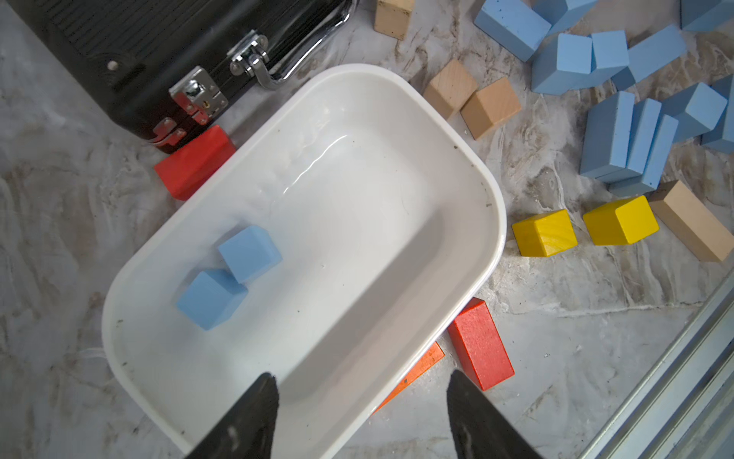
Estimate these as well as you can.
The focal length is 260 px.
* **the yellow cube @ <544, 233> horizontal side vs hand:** right
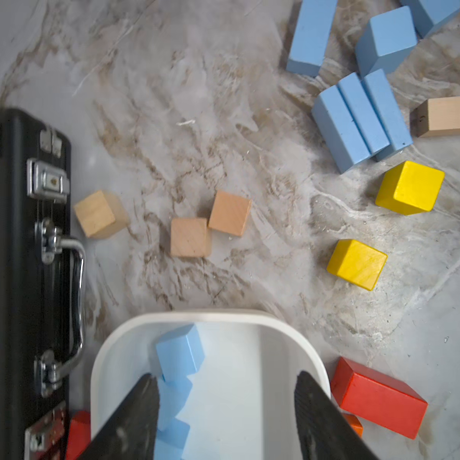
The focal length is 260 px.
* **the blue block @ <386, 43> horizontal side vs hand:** right
